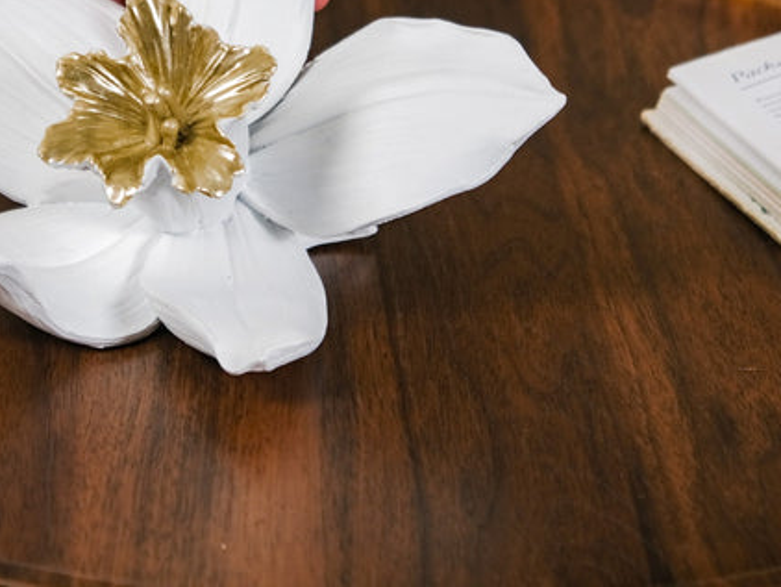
**Question:** camera to the white flower figurine at 198,124 distance pls
(Unit: cm)
**Answer:** ~67.4cm

